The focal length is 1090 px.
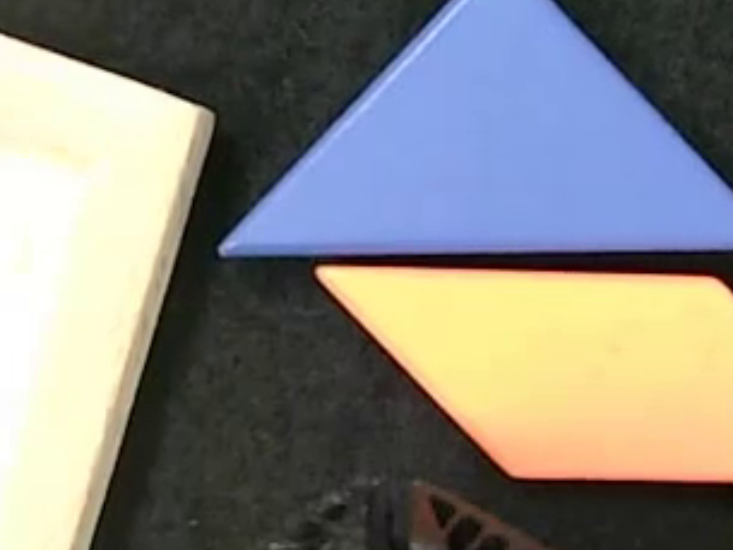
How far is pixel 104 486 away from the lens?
143 millimetres

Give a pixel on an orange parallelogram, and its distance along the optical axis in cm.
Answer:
(599, 373), 13.2 cm

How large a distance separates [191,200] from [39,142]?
0.061ft

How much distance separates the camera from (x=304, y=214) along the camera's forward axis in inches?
5.24

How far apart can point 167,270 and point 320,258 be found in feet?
0.062

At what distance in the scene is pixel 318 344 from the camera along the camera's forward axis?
14.2cm

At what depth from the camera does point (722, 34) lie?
0.448ft

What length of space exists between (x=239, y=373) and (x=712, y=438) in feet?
0.200

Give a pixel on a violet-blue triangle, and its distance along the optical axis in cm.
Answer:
[503, 138], 13.1 cm

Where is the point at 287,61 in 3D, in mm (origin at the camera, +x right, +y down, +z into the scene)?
(-10, -26, 140)

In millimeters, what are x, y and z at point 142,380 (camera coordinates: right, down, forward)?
(-29, 14, 143)

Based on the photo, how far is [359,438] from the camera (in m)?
0.142

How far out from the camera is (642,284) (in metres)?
0.131

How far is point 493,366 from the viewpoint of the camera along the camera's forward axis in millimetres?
132

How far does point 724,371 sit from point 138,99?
0.255 ft

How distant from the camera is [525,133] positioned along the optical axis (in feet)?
0.429
